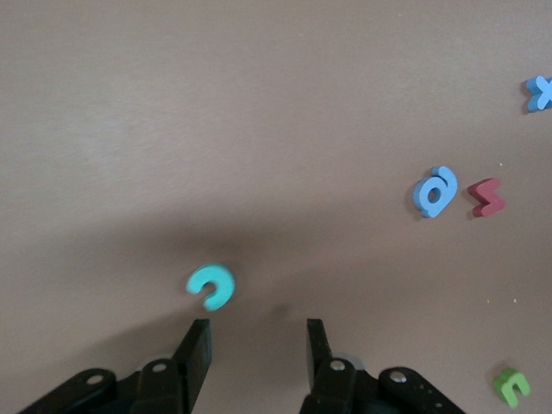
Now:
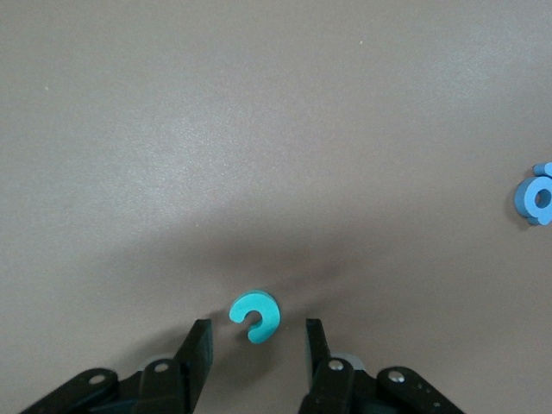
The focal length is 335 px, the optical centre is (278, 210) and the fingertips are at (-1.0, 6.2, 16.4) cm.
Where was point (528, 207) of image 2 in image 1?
[422, 201]
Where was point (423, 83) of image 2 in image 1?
[351, 81]
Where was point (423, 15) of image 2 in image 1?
[358, 21]
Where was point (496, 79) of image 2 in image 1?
[411, 89]
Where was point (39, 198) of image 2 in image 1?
out of view
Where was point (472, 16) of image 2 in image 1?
[398, 31]
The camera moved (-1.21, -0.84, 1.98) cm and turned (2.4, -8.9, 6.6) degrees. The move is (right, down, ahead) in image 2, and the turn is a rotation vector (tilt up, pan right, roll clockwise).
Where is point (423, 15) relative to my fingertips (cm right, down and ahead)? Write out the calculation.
Same point in image 1: (358, 21)
Lens distortion: small
Without the rotation = (358, 21) rotated by (-2.4, 8.9, -6.6) degrees = (390, 20)
Disparity in x = 390 - 423 = -33 px
Pixels from centre = 390 - 278 = 112 px
Depth = (focal length · move right - pixels from centre · move ahead) / disparity = (335 · (-1.21) - 112 · 1.98) / (-33) = (-405.35 - 221.76) / (-33) = -627.11 / (-33) = 19.0 cm
Right of the camera ≈ 8.3 cm
Down from the camera ≈ -11.2 cm
From the fingertips = (right, down, depth) - fingertips = (8.3, -11.2, 19.0) - (-1.0, 6.2, 16.4) = (9.3, -17.4, 2.6) cm
Between the fingers? no
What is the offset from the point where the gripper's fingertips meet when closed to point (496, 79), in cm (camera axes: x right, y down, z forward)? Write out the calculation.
Same point in image 1: (411, 89)
Lens distortion: small
Without the rotation = (411, 89) rotated by (-2.4, 8.9, -6.6) degrees = (457, 78)
Disparity in x = 457 - 496 = -39 px
Pixels from centre = 457 - 278 = 179 px
Depth = (focal length · move right - pixels from centre · move ahead) / disparity = (335 · (-1.21) - 179 · 1.98) / (-39) = (-405.35 - 354.42) / (-39) = -759.77 / (-39) = 19.5 cm
Right of the camera = (x - centre x) · depth / focal length = (496 - 278) · 19.5 / 335 = 12.7 cm
Down from the camera = (y - centre y) · depth / focal length = (79 - 210) · 19.5 / 335 = -7.6 cm
From the fingertips = (right, down, depth) - fingertips = (12.7, -7.6, 19.5) - (-1.0, 6.2, 16.4) = (13.7, -13.8, 3.1) cm
Between the fingers? no
